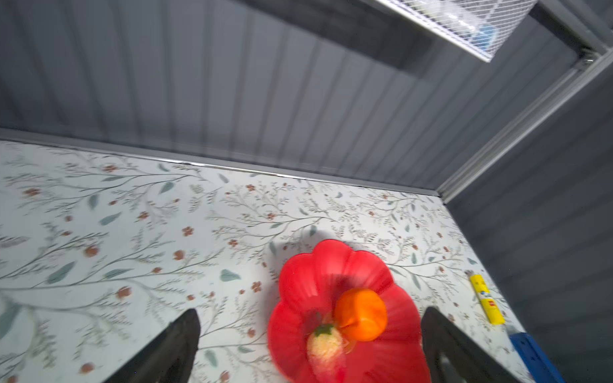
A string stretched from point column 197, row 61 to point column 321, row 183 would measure 0.343 m.
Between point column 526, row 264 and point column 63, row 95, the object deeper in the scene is point column 526, row 264.
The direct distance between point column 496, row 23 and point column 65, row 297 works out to 0.632 m.
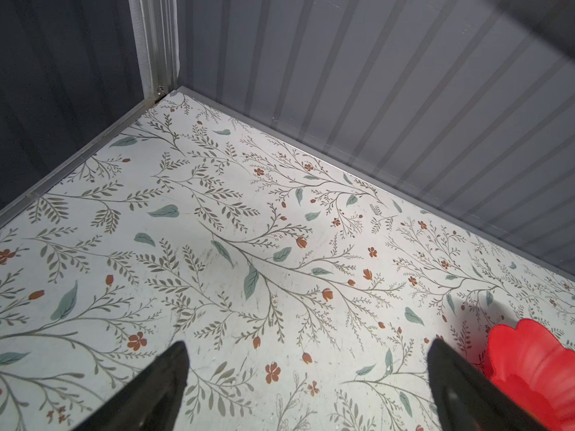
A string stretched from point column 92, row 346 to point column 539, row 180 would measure 0.676 m.
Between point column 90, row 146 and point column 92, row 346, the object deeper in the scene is point column 90, row 146.
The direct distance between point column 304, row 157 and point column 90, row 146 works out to 0.315 m.
